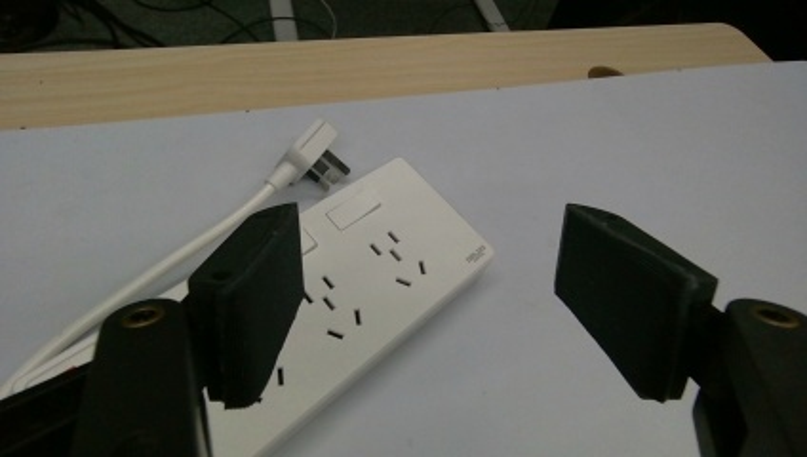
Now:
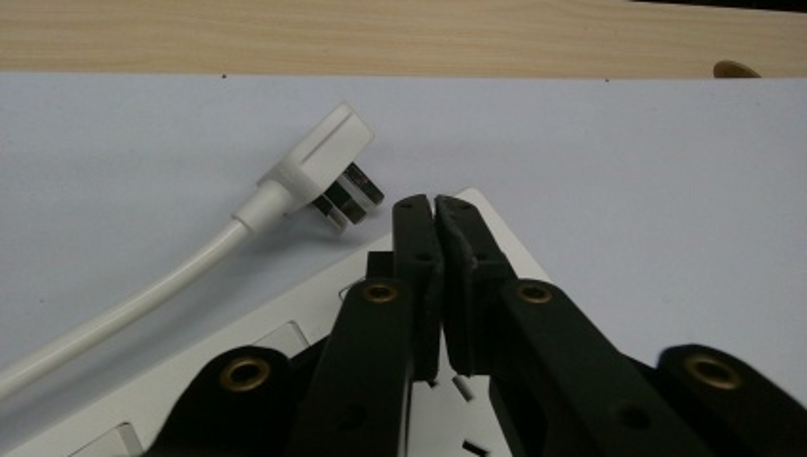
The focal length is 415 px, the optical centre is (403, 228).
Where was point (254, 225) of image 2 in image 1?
[277, 185]
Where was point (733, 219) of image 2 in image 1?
[582, 168]
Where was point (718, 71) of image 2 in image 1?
[592, 73]
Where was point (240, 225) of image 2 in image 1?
[270, 186]
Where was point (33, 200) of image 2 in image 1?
[153, 187]
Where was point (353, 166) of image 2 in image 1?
[328, 152]
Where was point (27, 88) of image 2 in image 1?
[139, 129]
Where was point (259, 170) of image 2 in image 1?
[275, 162]
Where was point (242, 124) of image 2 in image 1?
[262, 137]
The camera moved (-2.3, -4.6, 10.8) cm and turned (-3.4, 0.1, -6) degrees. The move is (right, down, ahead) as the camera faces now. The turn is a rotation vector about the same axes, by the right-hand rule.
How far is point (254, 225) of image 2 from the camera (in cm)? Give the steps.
Same point in image 1: (277, 185)
Lens distortion: small
Corrected for the turn = (277, 185) rotated by (3.4, -0.1, 6) degrees = (282, 147)
Disparity in y = 147 - 225 = -78 px
Pixels from centre = 147 - 228 = -81 px
Depth = (focal length * move down - pixels from centre * move ahead) / disparity = (415 * (-4.6) - (-81) * 10.8) / (-78) = (-1909 - (-874.8)) / (-78) = -1034.2 / (-78) = 13.3 cm
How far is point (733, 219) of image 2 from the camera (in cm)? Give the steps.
Same point in image 1: (582, 168)
Lens distortion: small
Corrected for the turn = (582, 168) rotated by (3.4, -0.1, 6) degrees = (589, 162)
Disparity in x = 589 - 733 = -144 px
Pixels from centre = 589 - 403 = 186 px
Depth = (focal length * move right - pixels from centre * move ahead) / disparity = (415 * (-2.3) - 186 * 10.8) / (-144) = (-954.5 - 2008.8) / (-144) = -2963.3 / (-144) = 20.6 cm
